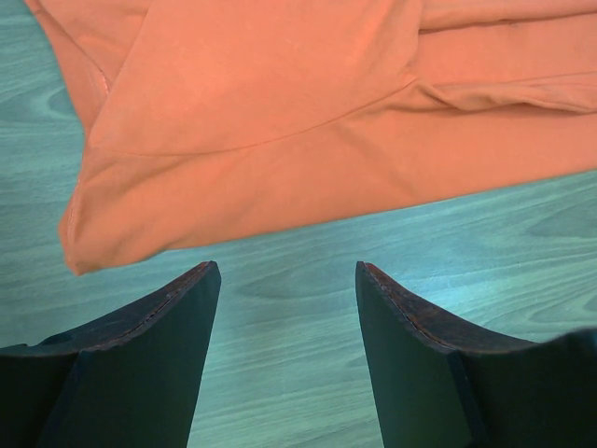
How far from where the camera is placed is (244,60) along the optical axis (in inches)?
9.12

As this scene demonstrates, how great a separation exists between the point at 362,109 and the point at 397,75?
0.108ft

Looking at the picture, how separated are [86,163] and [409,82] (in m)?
0.208

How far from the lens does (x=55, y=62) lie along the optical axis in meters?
0.234

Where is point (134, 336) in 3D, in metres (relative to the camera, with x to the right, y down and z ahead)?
(-0.036, 0.023, 0.077)

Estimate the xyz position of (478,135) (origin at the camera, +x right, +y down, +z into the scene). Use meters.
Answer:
(0.123, -0.065, 0.251)

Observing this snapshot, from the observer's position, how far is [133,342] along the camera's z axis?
0.252 ft

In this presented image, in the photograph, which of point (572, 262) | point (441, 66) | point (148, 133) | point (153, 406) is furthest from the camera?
point (572, 262)

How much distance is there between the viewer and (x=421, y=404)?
74 millimetres

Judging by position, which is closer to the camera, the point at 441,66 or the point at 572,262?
the point at 441,66

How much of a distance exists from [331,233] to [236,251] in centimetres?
6.7

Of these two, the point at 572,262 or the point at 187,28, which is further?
the point at 572,262

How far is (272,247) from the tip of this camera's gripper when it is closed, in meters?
0.105

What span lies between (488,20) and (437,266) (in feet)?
0.583

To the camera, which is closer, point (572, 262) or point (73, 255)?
point (73, 255)

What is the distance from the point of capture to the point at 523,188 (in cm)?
26.8

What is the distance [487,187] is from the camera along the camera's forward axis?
0.850ft

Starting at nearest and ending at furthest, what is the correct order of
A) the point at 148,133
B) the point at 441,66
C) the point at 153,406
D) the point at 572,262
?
the point at 153,406 → the point at 148,133 → the point at 441,66 → the point at 572,262

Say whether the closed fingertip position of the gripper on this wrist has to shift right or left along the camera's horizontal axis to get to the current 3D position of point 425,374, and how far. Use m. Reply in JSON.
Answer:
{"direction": "right", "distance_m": 0.030}

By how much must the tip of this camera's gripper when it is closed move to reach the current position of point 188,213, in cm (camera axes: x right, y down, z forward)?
(-6.6, -2.6, 8.5)

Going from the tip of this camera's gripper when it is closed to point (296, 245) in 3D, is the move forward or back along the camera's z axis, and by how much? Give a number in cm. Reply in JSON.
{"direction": "forward", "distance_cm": 10.5}

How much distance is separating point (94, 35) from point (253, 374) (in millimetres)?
245

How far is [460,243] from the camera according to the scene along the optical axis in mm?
265

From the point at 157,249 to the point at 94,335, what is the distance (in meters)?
0.168

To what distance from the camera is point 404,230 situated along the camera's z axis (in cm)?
26.1

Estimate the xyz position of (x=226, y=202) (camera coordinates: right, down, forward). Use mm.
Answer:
(-48, -18, 236)

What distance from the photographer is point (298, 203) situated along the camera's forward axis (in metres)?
0.243
